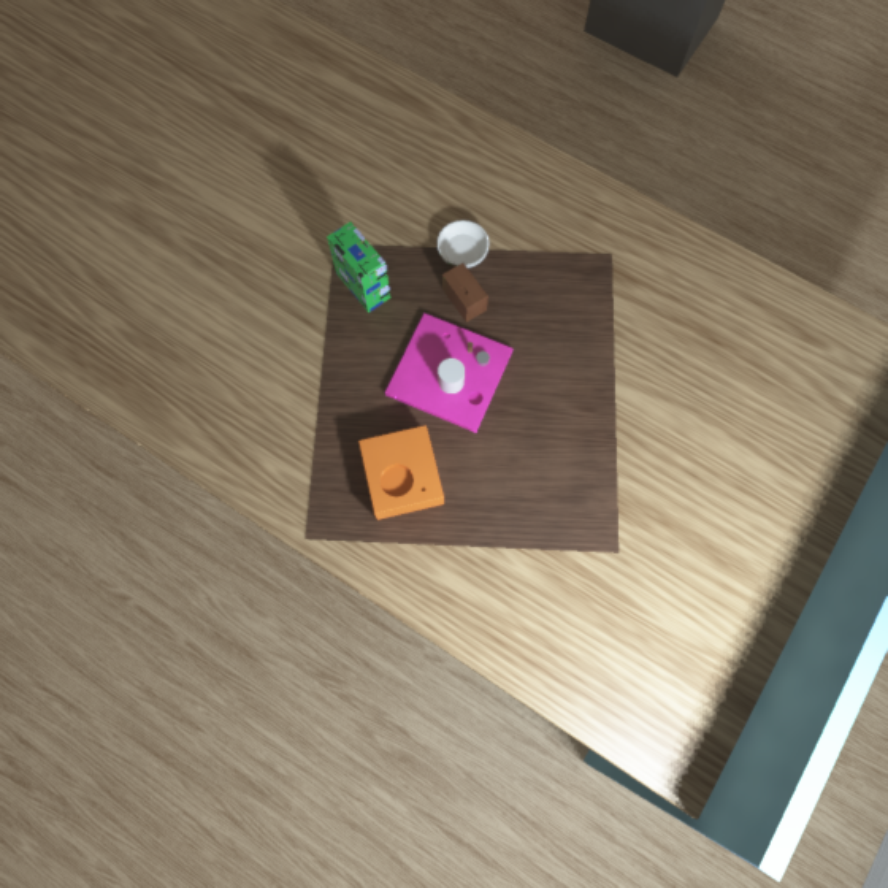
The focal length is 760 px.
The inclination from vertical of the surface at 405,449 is 90 deg.
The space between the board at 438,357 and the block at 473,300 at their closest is 1.5 cm.
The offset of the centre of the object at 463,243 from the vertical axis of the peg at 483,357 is 17.8 cm.
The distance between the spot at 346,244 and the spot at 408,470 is 30.3 cm.
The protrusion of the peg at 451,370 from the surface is 3.9 cm.
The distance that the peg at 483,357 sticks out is 0.9 cm.
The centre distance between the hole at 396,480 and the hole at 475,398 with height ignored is 15.8 cm.
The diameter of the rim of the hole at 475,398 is 2.0 cm.
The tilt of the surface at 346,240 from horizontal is 0 deg.
